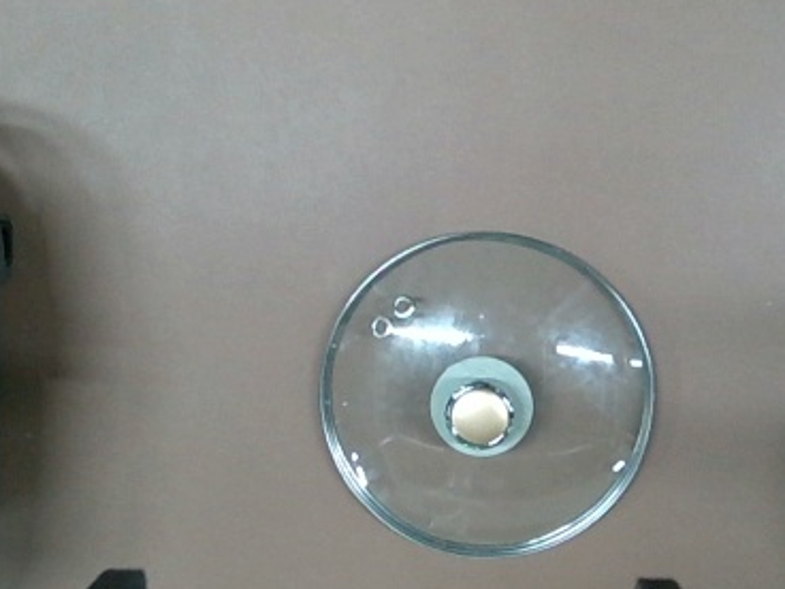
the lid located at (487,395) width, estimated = 9 inches
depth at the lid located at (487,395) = 22 inches
